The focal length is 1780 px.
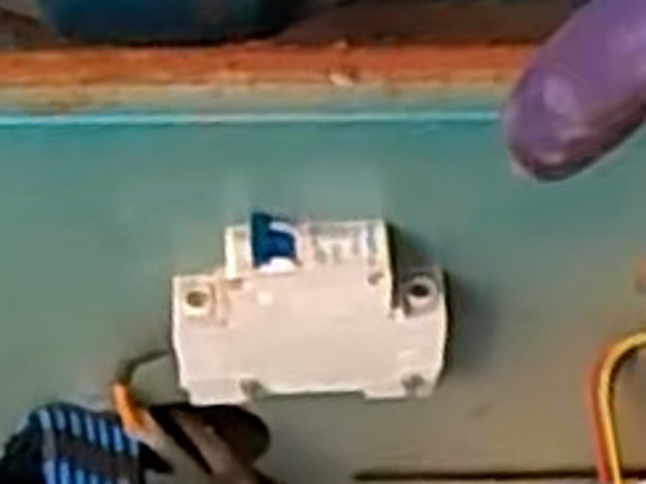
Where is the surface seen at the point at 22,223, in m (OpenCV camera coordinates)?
(-0.084, -0.005, 0.496)

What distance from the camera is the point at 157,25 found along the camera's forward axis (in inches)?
18.87

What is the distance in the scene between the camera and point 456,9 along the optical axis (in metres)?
0.503

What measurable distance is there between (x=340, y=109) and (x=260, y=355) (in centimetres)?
10.8

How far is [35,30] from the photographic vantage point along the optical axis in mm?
493

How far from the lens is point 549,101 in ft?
1.059

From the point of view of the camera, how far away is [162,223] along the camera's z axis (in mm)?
496

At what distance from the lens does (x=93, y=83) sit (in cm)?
43.3

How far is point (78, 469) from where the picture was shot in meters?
0.532

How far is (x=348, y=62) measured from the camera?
0.436 meters

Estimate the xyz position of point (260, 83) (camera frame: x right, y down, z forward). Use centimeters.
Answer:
(-1.5, -3.8, 43.3)

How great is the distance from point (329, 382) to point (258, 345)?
0.099 feet

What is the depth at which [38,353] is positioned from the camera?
0.548 m

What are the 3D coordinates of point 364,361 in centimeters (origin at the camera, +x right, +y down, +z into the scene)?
(1.2, 3.5, 52.0)
